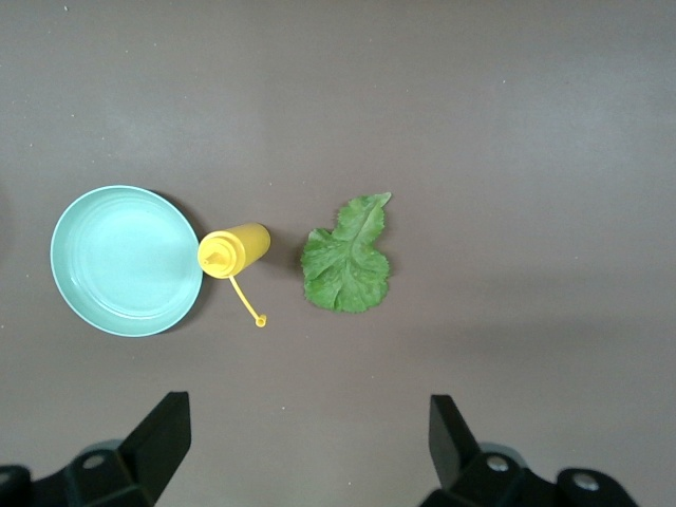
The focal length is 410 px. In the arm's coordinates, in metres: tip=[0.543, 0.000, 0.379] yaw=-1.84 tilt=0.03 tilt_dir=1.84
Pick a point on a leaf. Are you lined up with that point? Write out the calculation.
Leaf: pixel (345, 271)
Where the gripper would land: (338, 262)
Error right in the image ≈ 0.010 m
Error up in the image ≈ -0.013 m
Image right, in the arm's axes = (cos(yaw), sin(yaw)) = (cos(-1.84), sin(-1.84)) = (-0.266, -0.964)
Image up, in the arm's axes = (-sin(yaw), cos(yaw)) = (0.964, -0.266)
Move = error right × image right + error up × image up = 0.010 × (-0.266, -0.964) + (-0.013) × (0.964, -0.266) = (-0.015, -0.006) m
Target = tip + move = (0.543, 0.000) + (-0.015, -0.006) = (0.528, -0.006) m
Length of the move = √((-0.015)² + (-0.006)²) = 0.016 m
Lined up (within 0.02 m)? 0.016 < 0.02, so yes
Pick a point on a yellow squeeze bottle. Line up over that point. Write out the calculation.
Yellow squeeze bottle: pixel (228, 250)
Where the gripper would land: (338, 262)
Error right in the image ≈ -0.100 m
Error up in the image ≈ 0.035 m
Image right, in the arm's axes = (cos(yaw), sin(yaw)) = (cos(-1.84), sin(-1.84)) = (-0.266, -0.964)
Image up, in the arm's axes = (-sin(yaw), cos(yaw)) = (0.964, -0.266)
Move = error right × image right + error up × image up = -0.100 × (-0.266, -0.964) + 0.035 × (0.964, -0.266) = (0.060, 0.087) m
Target = tip + move = (0.543, 0.000) + (0.060, 0.087) = (0.603, 0.087) m
Length of the move = √(0.060² + 0.087²) = 0.106 m
Already lined up (within 0.02 m)? 0.106 ≥ 0.02, so no
